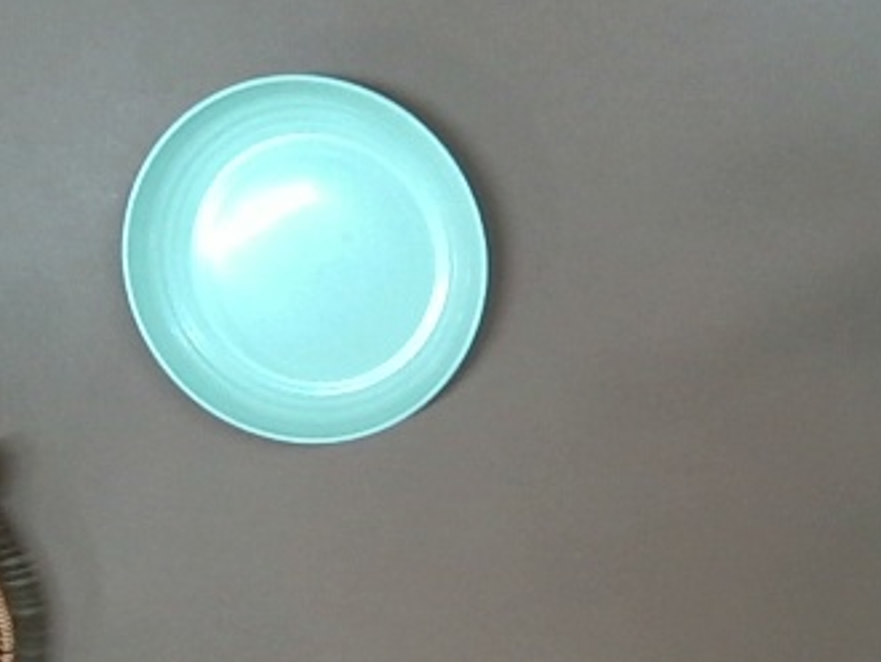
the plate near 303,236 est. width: 19.9 centimeters
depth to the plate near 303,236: 57.9 centimeters
